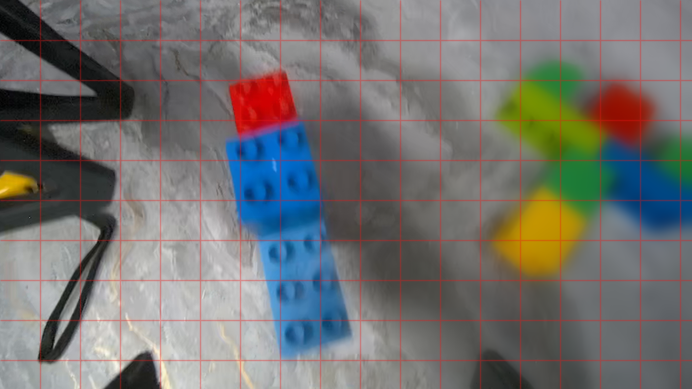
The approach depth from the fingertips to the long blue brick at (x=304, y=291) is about 65 millimeters.
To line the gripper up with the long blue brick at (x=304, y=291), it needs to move 8 millimeters to the left.
